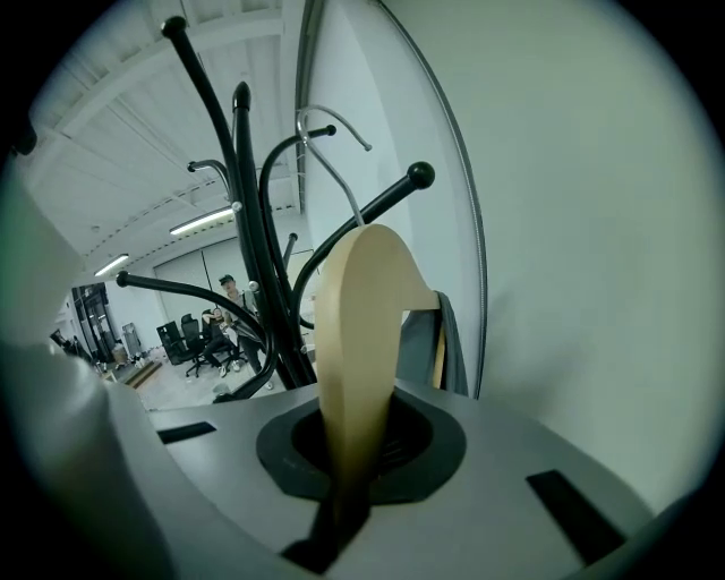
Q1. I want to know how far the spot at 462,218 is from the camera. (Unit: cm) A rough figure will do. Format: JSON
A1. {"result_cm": 36}

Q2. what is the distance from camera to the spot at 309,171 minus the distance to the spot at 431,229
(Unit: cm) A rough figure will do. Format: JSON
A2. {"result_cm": 129}

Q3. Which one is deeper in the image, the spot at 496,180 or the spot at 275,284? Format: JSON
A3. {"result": "spot at 496,180"}

